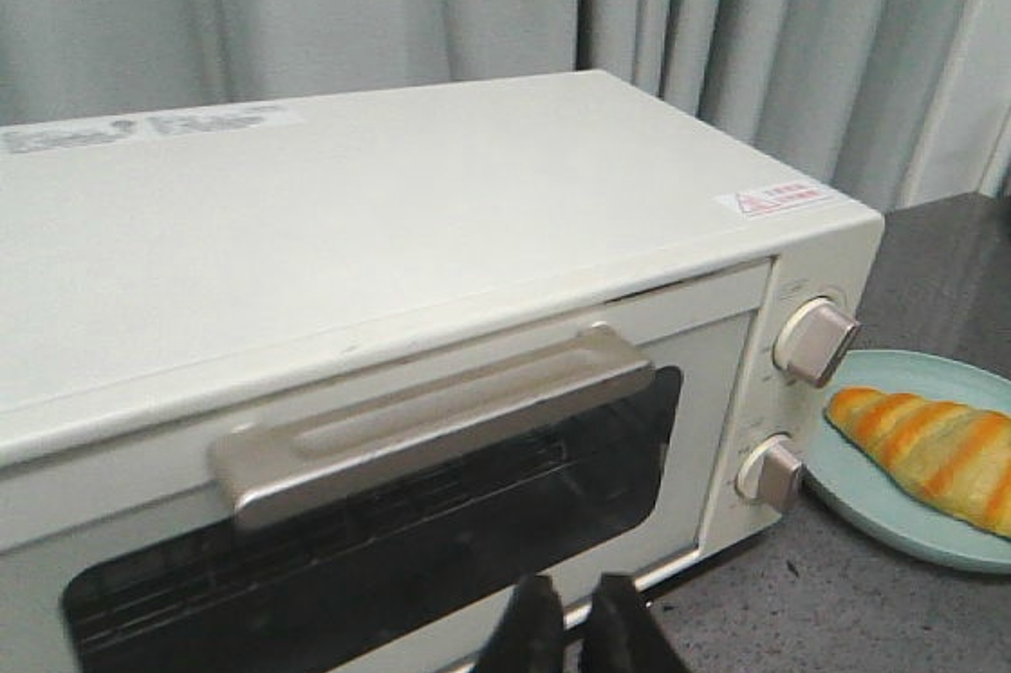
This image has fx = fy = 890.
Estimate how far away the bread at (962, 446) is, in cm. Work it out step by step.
Actual size ≈ 6.5 cm
Edges: (935, 508), (978, 411)
Size in the image = √((978 − 935)² + (508 − 411)²) = 106 px
Distance from the camera = focal length × actual size / size in the image = 890 × 6.5 / 106 = 54.6 cm
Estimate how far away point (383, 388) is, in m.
0.26
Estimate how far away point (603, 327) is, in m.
0.30
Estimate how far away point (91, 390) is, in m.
0.22
